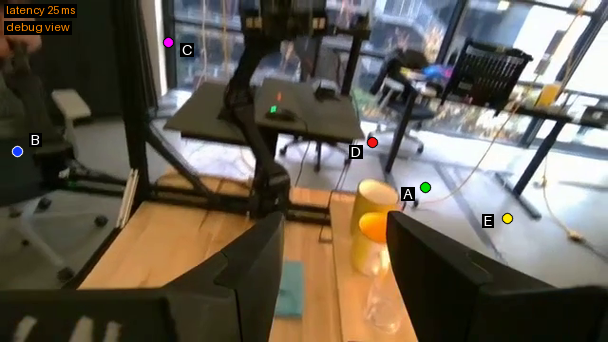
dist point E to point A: 0.78 m
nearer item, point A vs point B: point B
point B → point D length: 3.17 m
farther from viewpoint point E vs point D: point D
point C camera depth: 3.54 m
